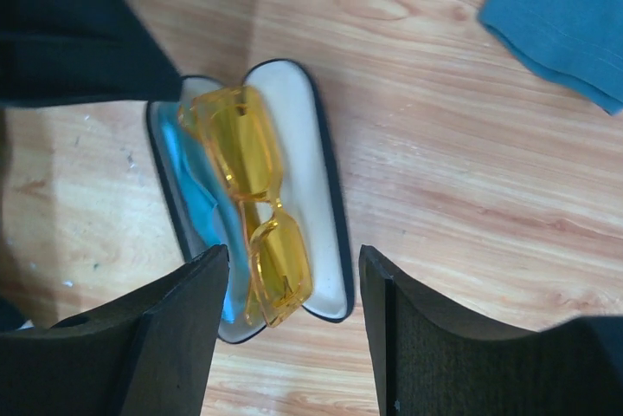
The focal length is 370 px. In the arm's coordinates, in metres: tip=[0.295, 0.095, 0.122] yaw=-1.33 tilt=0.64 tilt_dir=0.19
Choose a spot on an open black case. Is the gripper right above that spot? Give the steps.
Open black case: pixel (324, 199)
Going straight down, the gripper lands at: (293, 209)
Offset right in the picture: about 0.019 m
Offset up in the picture: about 0.007 m
Picture right, in the arm's axes = (cos(yaw), sin(yaw)) = (cos(-1.33), sin(-1.33)) = (0.238, -0.971)
Picture up, in the arm's axes = (-sin(yaw), cos(yaw)) = (0.971, 0.238)
Move = offset right * picture right + offset up * picture up = 0.019 * (0.238, -0.971) + 0.007 * (0.971, 0.238) = (0.011, -0.017) m
New position = tip + move = (0.295, 0.095) + (0.011, -0.017) = (0.306, 0.078) m
Distance to move = sqrt(0.011^2 + (-0.017)^2) = 0.02025 m
Lined up (within 0.02 m)? 0.02025 >= 0.02, so no
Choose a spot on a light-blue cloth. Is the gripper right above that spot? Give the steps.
Light-blue cloth: pixel (199, 191)
Going straight down, the gripper lands at: (293, 209)
Offset right in the picture: about -0.051 m
Offset up in the picture: about 0.015 m
Picture right, in the arm's axes = (cos(yaw), sin(yaw)) = (cos(-1.33), sin(-1.33)) = (0.238, -0.971)
Picture up, in the arm's axes = (-sin(yaw), cos(yaw)) = (0.971, 0.238)
Move = offset right * picture right + offset up * picture up = -0.051 * (0.238, -0.971) + 0.015 * (0.971, 0.238) = (0.002, 0.053) m
New position = tip + move = (0.295, 0.095) + (0.002, 0.053) = (0.297, 0.148) m
Distance to move = sqrt(0.002^2 + 0.053^2) = 0.053 m
Lined up (within 0.02 m)? 0.053 >= 0.02, so no
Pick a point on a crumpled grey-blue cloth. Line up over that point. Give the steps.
Crumpled grey-blue cloth: pixel (584, 43)
Going straight down, the gripper lands at: (293, 209)
Offset right in the picture: about 0.173 m
Offset up in the picture: about 0.097 m
Picture right, in the arm's axes = (cos(yaw), sin(yaw)) = (cos(-1.33), sin(-1.33)) = (0.238, -0.971)
Picture up, in the arm's axes = (-sin(yaw), cos(yaw)) = (0.971, 0.238)
Move = offset right * picture right + offset up * picture up = 0.173 * (0.238, -0.971) + 0.097 * (0.971, 0.238) = (0.135, -0.145) m
New position = tip + move = (0.295, 0.095) + (0.135, -0.145) = (0.430, -0.050) m
Distance to move = sqrt(0.135^2 + (-0.145)^2) = 0.198 m
Already lined up (within 0.02 m)? 0.198 >= 0.02, so no
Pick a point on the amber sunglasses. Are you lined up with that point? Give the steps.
Amber sunglasses: pixel (260, 199)
Going straight down, the gripper lands at: (293, 209)
Offset right in the picture: about -0.019 m
Offset up in the picture: about 0.007 m
Picture right, in the arm's axes = (cos(yaw), sin(yaw)) = (cos(-1.33), sin(-1.33)) = (0.238, -0.971)
Picture up, in the arm's axes = (-sin(yaw), cos(yaw)) = (0.971, 0.238)
Move = offset right * picture right + offset up * picture up = -0.019 * (0.238, -0.971) + 0.007 * (0.971, 0.238) = (0.002, 0.020) m
New position = tip + move = (0.295, 0.095) + (0.002, 0.020) = (0.297, 0.115) m
Distance to move = sqrt(0.002^2 + 0.020^2) = 0.02010 m
Lined up (within 0.02 m)? 0.02010 >= 0.02, so no
